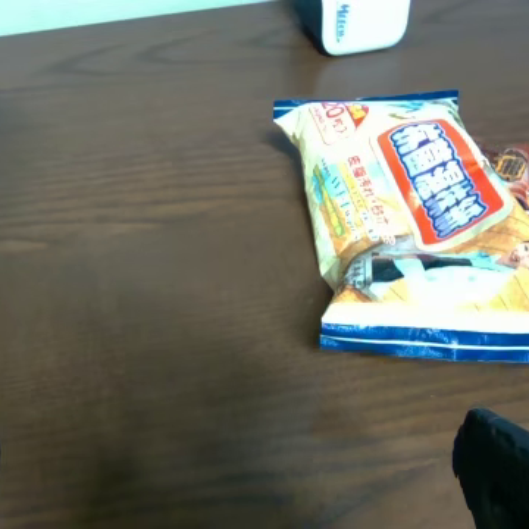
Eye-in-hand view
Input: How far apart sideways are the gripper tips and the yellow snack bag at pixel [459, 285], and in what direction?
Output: 104 millimetres right
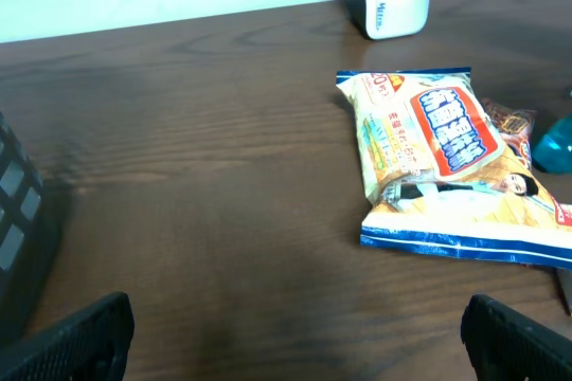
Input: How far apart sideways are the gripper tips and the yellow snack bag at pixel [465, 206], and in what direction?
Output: 104 millimetres right
